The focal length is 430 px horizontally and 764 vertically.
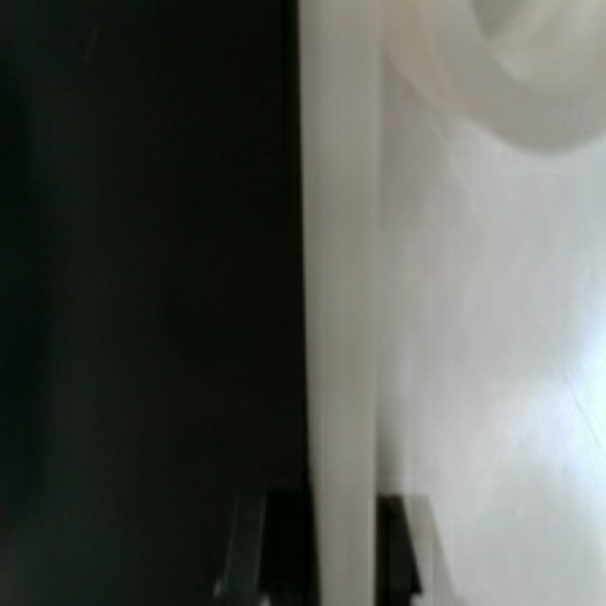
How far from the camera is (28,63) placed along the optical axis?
137mm

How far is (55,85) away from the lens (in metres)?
0.139

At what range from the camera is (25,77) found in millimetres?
138

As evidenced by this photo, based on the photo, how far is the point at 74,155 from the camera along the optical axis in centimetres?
14.3

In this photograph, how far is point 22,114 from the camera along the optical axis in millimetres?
140

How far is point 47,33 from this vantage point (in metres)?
0.136

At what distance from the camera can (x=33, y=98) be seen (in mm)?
139

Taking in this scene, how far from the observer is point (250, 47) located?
13.8cm

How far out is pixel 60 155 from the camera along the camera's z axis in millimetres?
142
